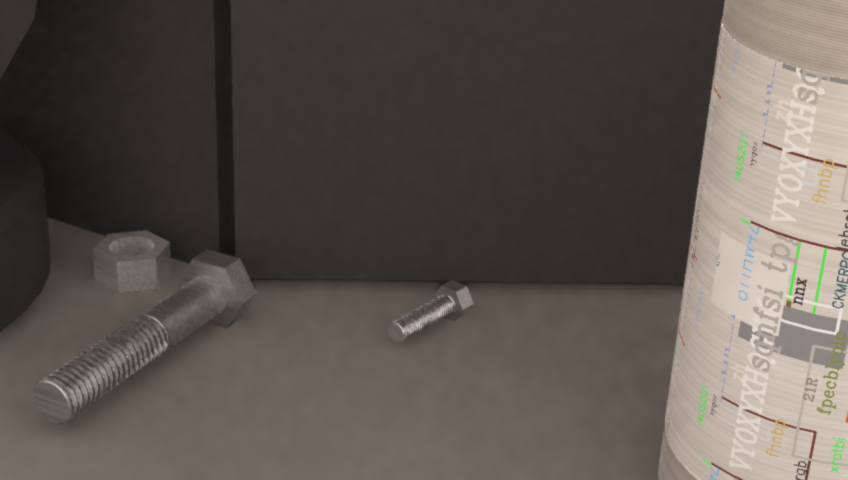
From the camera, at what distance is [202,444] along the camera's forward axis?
32.3cm

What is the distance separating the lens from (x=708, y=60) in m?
0.373

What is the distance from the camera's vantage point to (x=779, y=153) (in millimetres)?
254

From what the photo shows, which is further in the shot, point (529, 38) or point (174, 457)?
point (529, 38)

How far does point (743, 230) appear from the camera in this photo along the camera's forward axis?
0.265 metres

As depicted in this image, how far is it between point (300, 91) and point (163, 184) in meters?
0.058

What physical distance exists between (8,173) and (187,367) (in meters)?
0.078

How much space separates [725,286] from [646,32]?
0.381 feet

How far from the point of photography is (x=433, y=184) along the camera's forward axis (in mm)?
385

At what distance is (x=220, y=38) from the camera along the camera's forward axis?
0.373 meters

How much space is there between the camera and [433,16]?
0.363 m

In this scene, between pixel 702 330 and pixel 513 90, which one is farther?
pixel 513 90

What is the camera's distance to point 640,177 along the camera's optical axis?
0.387 meters

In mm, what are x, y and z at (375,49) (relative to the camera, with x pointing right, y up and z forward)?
(-13, 52, 366)

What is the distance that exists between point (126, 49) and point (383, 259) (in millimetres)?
96

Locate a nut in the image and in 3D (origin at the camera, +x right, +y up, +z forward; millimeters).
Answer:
(132,261), at (-83, -6, 386)

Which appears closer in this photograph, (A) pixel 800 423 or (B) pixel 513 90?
(A) pixel 800 423

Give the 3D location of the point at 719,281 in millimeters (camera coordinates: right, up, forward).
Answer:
(60, -8, 274)
